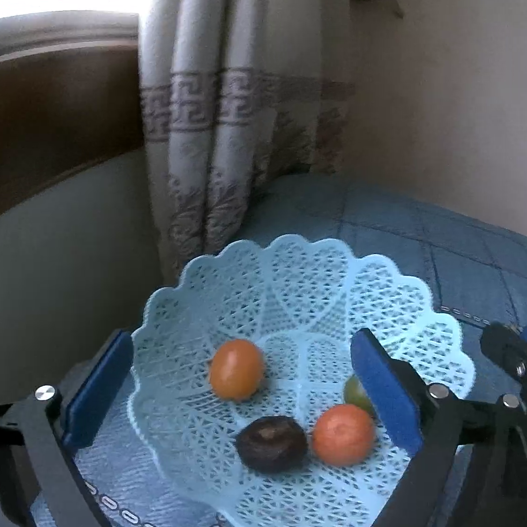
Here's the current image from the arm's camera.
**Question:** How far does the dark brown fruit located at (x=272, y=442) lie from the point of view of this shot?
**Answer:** 13.2 cm

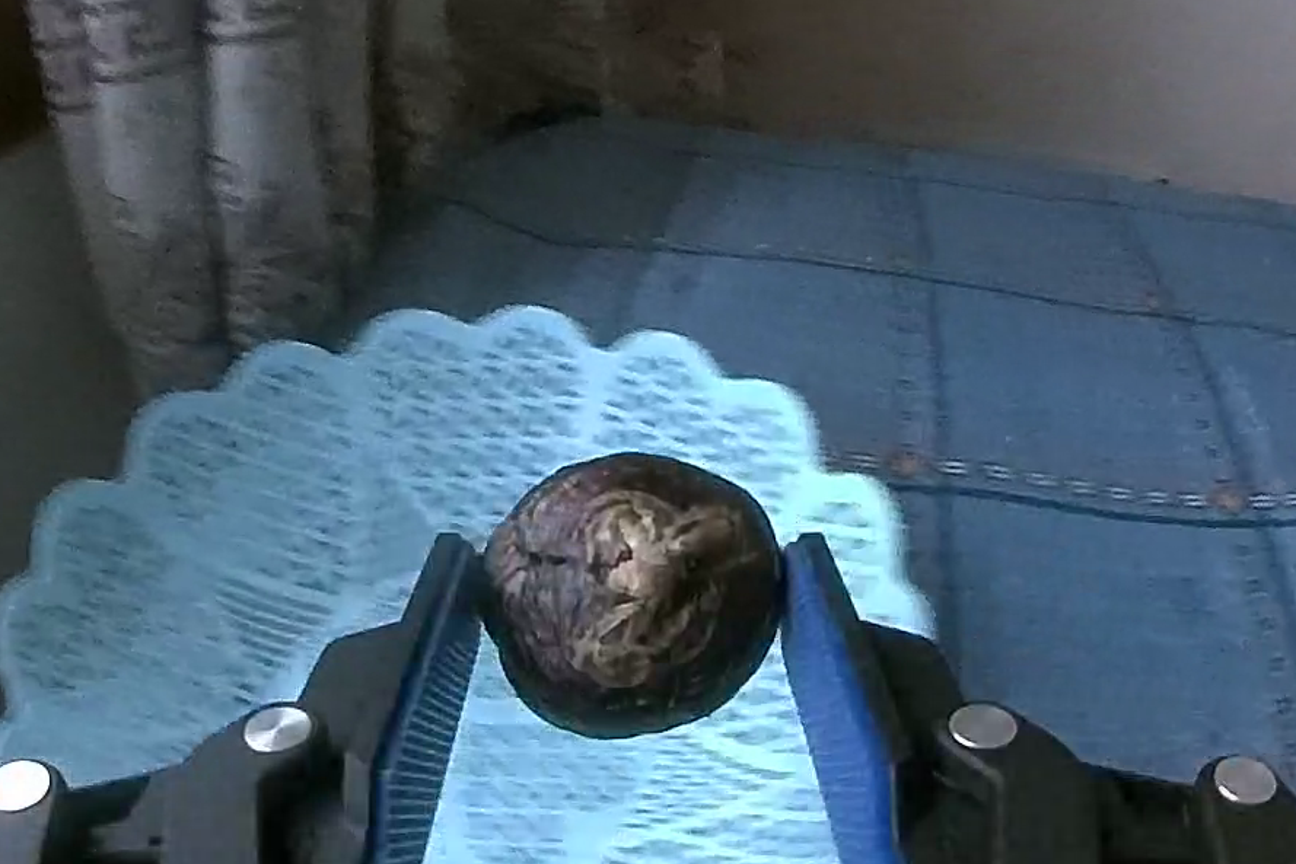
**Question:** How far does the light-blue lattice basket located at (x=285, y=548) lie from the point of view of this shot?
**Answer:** 25.0 cm

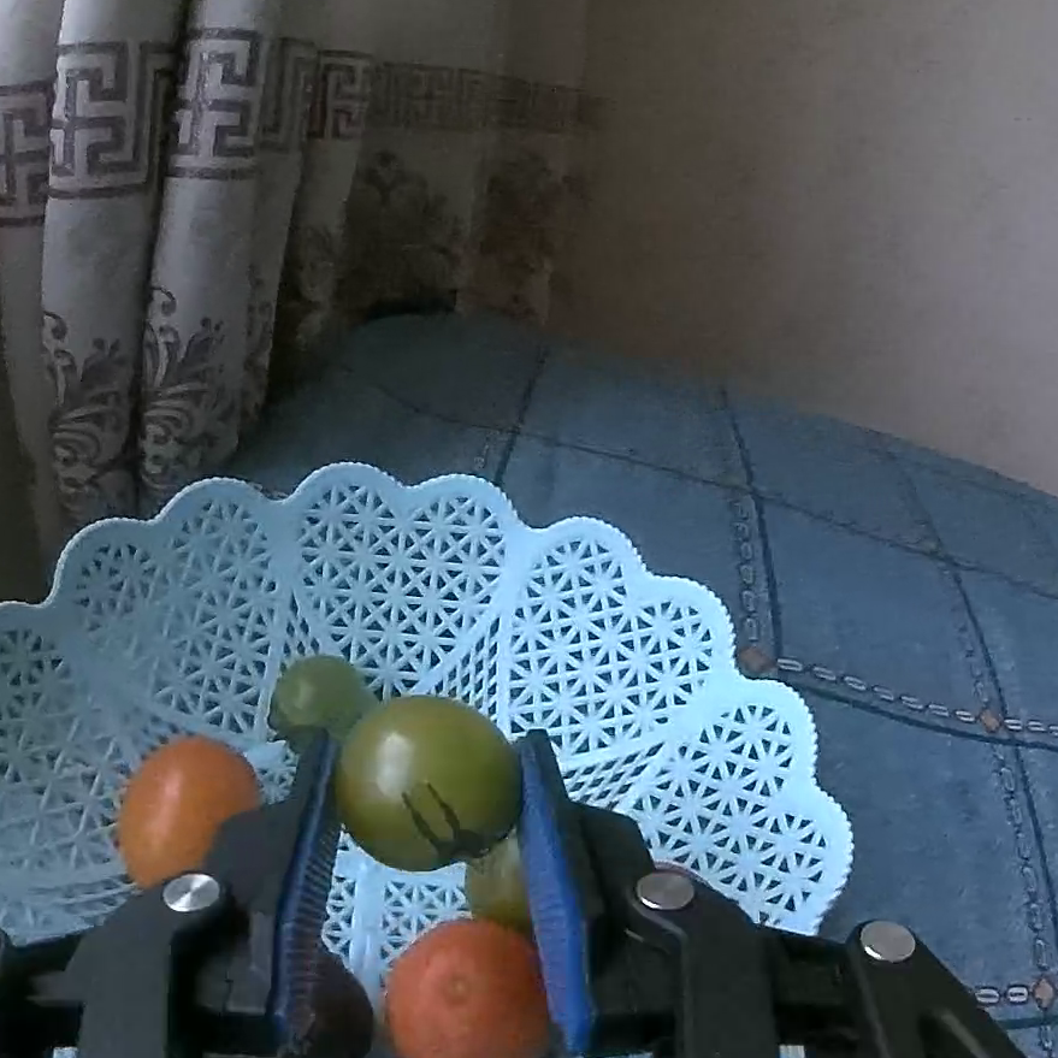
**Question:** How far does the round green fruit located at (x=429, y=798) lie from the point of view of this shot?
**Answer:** 10.5 cm

